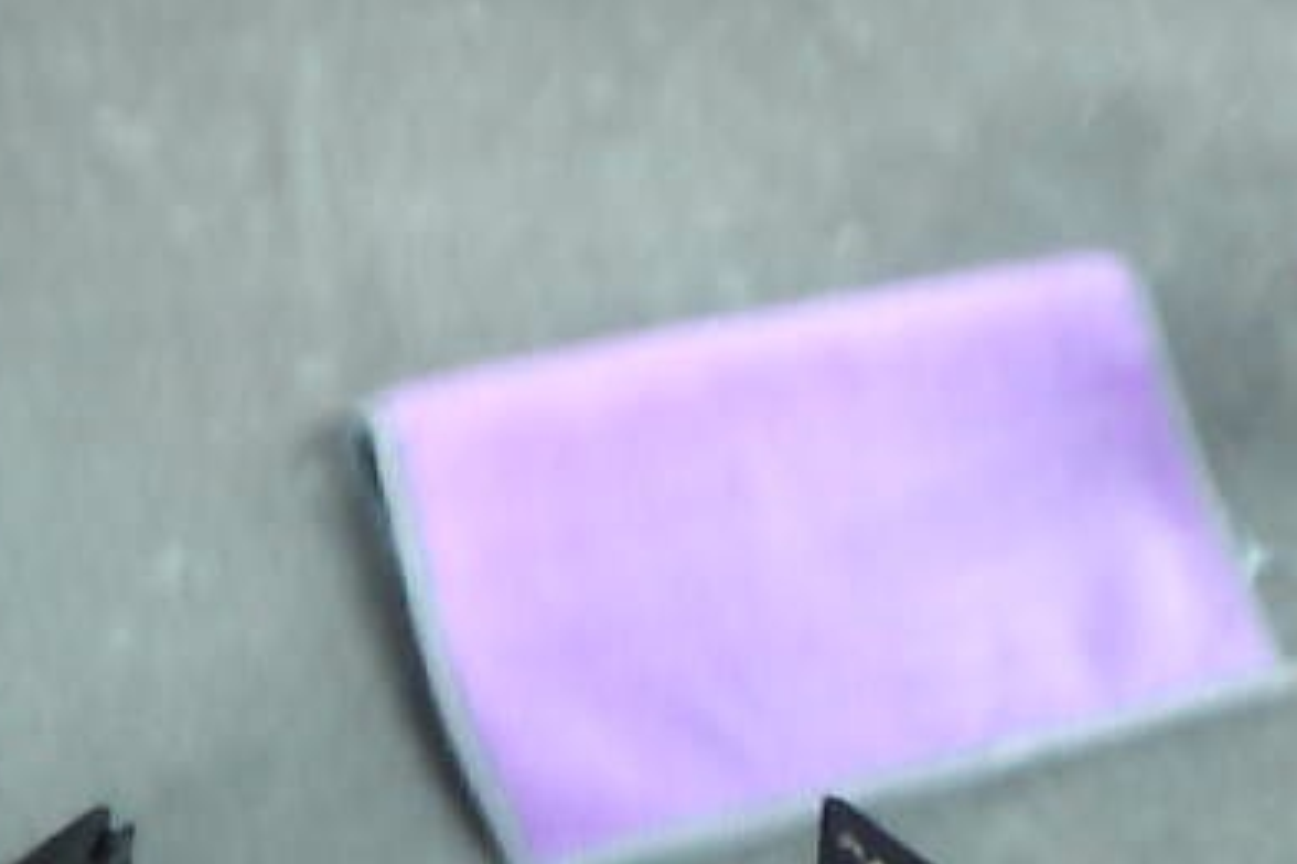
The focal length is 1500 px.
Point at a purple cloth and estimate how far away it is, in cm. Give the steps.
Location: (746, 564)
Opposite edges: (763, 311), (887, 785)
Size in the image = √((887 − 763)² + (785 − 311)²) = 490 px
Real size ≈ 13.2 cm
Depth = focal length × real size / size in the image = 1500 × 13.2 / 490 = 40.4 cm
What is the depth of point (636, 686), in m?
0.35
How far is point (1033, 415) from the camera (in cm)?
42.3
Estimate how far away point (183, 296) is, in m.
0.39
